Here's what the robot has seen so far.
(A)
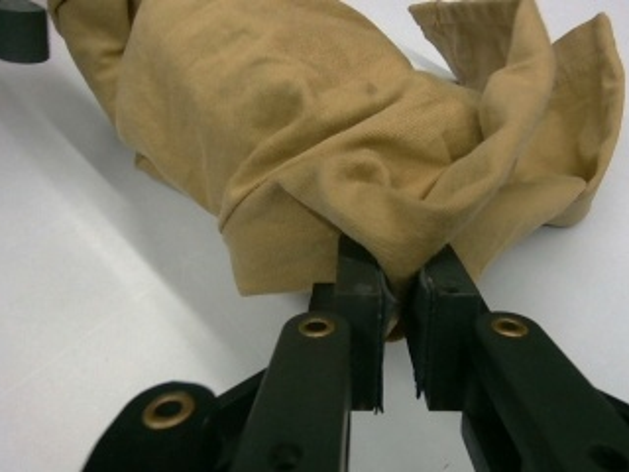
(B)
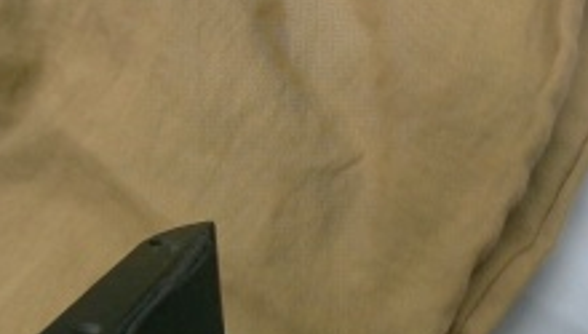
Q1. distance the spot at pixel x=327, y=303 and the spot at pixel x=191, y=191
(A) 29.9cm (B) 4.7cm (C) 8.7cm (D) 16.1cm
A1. B

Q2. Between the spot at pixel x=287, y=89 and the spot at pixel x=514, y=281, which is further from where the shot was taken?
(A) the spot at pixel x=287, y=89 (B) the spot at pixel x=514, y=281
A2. A

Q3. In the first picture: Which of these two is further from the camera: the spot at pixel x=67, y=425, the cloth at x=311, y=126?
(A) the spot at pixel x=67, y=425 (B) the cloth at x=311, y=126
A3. A

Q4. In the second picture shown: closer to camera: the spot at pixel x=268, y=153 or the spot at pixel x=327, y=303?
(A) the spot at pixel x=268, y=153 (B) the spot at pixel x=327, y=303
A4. B

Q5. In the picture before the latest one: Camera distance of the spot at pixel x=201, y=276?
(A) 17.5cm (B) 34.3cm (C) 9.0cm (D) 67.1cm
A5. A

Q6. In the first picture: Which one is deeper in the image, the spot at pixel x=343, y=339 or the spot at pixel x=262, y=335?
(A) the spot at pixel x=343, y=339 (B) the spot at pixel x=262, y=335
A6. B

